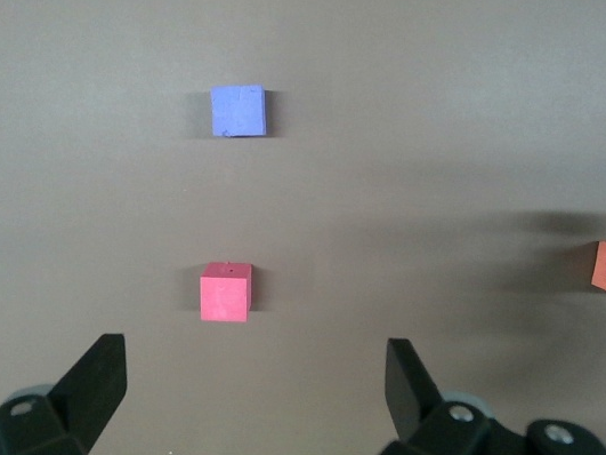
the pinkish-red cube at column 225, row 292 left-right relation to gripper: left
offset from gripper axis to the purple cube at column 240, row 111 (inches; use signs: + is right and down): -1.7, -5.1
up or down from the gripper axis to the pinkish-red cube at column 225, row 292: down
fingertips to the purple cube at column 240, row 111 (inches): 15.9
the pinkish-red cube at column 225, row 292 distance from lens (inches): 22.3
